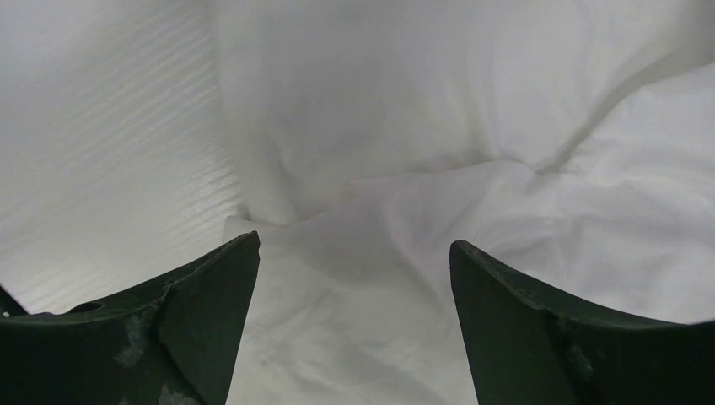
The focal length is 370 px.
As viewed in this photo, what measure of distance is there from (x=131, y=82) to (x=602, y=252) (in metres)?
0.28

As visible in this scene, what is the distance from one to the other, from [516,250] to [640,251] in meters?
0.08

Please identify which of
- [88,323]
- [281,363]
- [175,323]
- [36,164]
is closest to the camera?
[88,323]

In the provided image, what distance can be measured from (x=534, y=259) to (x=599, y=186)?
0.06 m

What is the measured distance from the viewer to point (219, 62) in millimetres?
171

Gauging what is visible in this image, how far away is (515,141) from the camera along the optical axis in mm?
198

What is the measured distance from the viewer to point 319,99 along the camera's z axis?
0.592 ft

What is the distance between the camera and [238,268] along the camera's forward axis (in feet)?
0.41

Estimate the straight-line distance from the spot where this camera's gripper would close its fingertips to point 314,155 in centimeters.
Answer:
5.9

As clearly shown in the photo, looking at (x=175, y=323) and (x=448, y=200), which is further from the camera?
(x=448, y=200)

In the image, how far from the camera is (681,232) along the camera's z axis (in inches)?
8.88

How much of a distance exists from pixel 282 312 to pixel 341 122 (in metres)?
0.11

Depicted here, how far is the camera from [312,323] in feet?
0.69

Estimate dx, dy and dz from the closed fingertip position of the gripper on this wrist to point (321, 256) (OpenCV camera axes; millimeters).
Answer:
(-18, 12, 50)

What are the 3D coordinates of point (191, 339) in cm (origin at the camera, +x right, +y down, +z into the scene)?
(-4.2, 3.4, 9.1)

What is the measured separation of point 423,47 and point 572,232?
0.454 feet

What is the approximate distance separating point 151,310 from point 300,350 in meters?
0.15

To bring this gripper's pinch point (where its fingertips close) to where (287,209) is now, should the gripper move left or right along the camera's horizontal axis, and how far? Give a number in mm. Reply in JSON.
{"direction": "left", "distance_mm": 35}

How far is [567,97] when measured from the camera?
196 millimetres

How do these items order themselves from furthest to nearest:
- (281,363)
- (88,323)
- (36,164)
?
(281,363)
(36,164)
(88,323)

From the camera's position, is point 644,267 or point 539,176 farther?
point 644,267

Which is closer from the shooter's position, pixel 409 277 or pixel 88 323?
pixel 88 323

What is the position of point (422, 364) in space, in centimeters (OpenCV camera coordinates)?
(3.9, 10.0, 22.5)

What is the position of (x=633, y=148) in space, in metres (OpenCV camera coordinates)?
(0.158, -0.032, 0.208)

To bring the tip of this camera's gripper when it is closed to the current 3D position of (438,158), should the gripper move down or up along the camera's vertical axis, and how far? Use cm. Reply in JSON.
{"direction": "up", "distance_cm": 4.1}

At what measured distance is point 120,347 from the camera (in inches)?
2.51

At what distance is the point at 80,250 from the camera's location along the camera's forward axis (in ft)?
0.60
